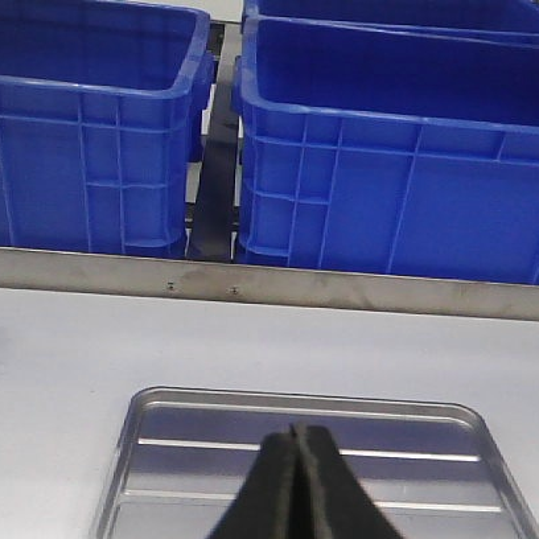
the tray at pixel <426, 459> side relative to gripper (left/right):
right
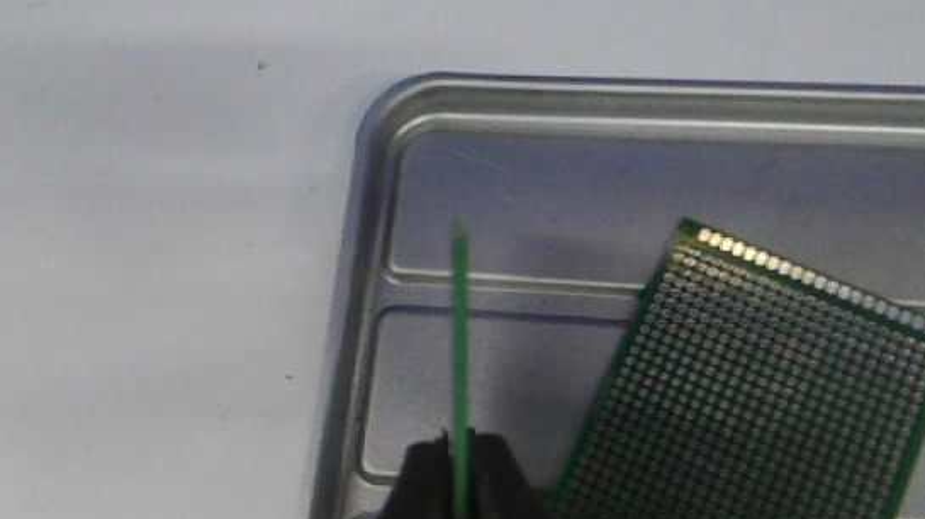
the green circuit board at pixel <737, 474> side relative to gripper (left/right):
right
